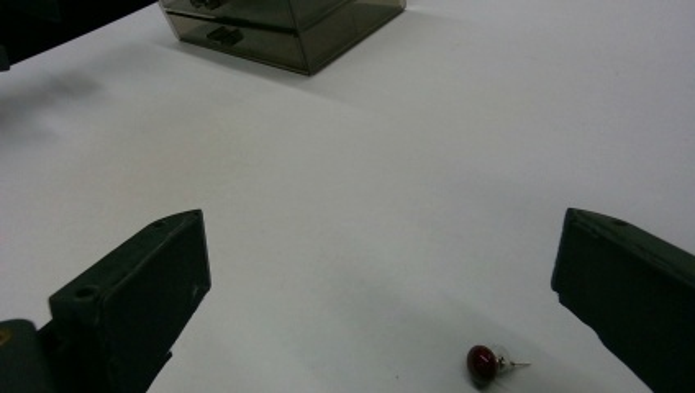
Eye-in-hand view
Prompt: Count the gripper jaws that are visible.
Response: Two gripper jaws.

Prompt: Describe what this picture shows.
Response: A dark two-jawed gripper is open over a white surface with a small dark red stud earring on it and a translucent, smoky-coloured drawer unit in the background.

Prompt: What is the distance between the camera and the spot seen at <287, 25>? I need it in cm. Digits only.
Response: 26.1

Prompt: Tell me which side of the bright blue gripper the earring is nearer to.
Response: The gripper is dark, not bright blue; the earring is nearer its right jaw.

